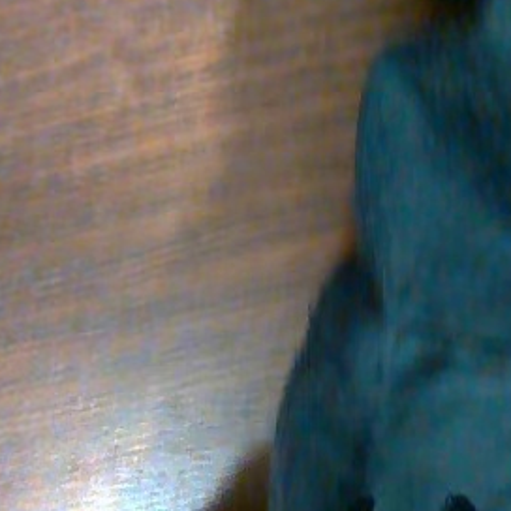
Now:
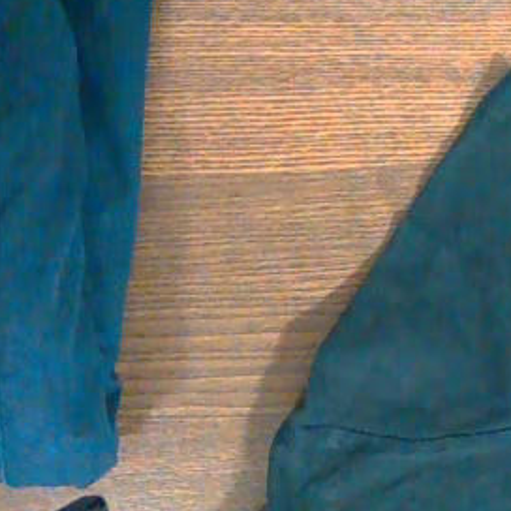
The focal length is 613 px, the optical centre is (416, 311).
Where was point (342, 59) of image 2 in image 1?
out of view
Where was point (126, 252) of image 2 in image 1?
out of view
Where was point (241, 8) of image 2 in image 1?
out of view
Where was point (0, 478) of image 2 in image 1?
out of view
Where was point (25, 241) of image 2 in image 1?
out of view
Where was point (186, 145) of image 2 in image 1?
out of view
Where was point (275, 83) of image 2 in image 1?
out of view
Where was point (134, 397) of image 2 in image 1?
out of view
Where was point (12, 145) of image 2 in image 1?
out of view
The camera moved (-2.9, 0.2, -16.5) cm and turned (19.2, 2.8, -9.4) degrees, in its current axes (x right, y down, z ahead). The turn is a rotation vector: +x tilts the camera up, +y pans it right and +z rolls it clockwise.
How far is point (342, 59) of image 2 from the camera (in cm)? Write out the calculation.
Same point in image 1: out of view, so can't triangulate
Depth ≈ 26.4 cm
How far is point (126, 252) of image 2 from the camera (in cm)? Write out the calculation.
Same point in image 1: out of view, so can't triangulate
Depth ≈ 24.3 cm
